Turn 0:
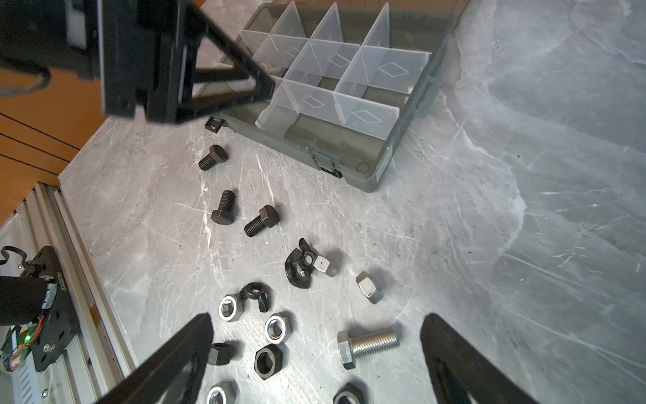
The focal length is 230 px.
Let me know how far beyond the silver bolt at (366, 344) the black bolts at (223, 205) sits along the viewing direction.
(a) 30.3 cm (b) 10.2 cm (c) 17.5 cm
b

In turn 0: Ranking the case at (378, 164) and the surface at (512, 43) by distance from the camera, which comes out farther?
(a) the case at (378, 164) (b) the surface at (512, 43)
b

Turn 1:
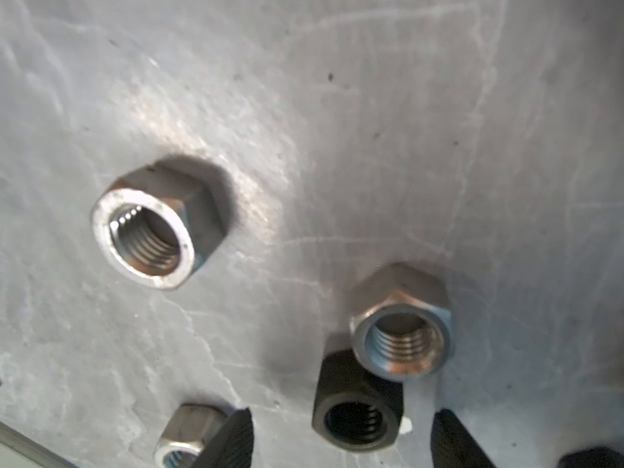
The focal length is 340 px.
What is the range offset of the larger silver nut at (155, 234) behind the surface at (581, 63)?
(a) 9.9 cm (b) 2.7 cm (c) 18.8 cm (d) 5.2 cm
b

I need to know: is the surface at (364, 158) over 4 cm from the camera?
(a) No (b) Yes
b

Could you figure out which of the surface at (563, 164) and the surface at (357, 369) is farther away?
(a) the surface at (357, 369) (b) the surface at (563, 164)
a

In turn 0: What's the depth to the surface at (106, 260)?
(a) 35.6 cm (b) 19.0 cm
a

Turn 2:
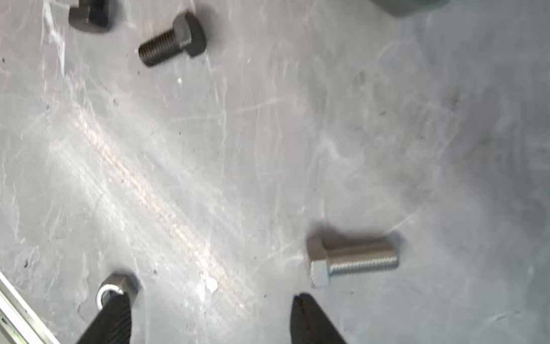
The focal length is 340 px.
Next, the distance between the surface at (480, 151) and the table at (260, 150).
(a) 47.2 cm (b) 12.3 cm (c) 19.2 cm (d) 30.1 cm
b

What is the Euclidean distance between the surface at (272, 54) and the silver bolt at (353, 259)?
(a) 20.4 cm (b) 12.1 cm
b

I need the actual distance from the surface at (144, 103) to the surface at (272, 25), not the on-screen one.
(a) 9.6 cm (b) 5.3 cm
a

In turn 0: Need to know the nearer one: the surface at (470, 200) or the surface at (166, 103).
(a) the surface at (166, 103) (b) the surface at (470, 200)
a

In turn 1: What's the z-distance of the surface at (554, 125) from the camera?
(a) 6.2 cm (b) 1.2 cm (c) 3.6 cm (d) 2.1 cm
a

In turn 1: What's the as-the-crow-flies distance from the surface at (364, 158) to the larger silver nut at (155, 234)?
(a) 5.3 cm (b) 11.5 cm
a

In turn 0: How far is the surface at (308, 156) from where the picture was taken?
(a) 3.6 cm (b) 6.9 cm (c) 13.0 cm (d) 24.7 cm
d

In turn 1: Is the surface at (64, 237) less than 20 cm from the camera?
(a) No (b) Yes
b

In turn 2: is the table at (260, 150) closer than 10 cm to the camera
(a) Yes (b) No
b

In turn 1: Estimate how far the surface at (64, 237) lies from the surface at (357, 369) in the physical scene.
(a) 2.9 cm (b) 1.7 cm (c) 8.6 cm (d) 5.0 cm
c

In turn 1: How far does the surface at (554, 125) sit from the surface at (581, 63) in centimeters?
1.0 cm

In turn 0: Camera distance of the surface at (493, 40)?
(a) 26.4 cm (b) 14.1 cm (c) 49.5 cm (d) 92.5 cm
a

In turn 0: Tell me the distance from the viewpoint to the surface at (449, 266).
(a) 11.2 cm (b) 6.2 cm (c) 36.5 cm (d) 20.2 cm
d

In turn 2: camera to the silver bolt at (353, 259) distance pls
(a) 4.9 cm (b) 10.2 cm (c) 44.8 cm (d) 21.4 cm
d

